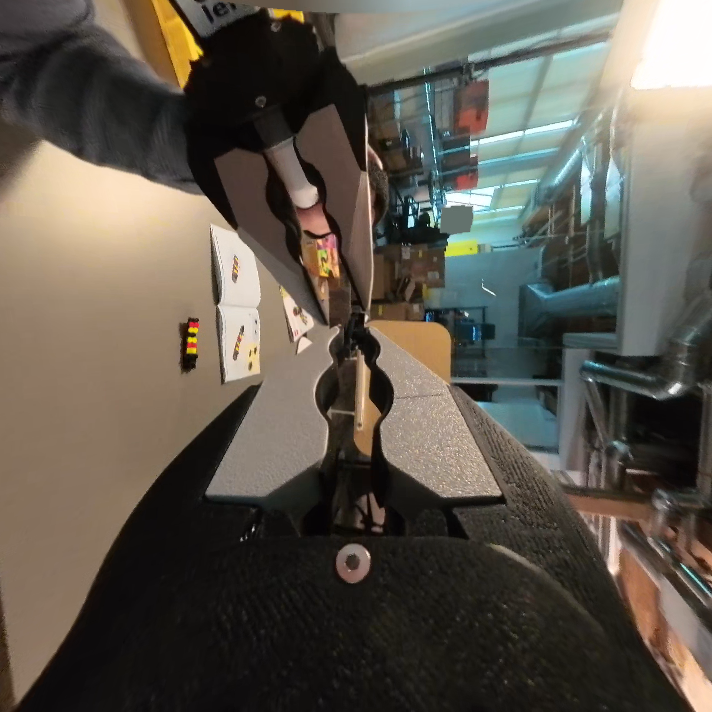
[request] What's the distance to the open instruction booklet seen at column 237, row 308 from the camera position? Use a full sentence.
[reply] The camera sees the open instruction booklet seen at column 237, row 308 at a depth of 54.7 centimetres.
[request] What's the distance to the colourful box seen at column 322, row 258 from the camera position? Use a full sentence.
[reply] The camera sees the colourful box seen at column 322, row 258 at a depth of 77.6 centimetres.
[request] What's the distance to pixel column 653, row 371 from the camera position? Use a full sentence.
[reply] The camera sees pixel column 653, row 371 at a depth of 249.3 centimetres.
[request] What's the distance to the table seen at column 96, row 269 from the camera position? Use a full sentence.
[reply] The camera sees the table seen at column 96, row 269 at a depth of 33.7 centimetres.
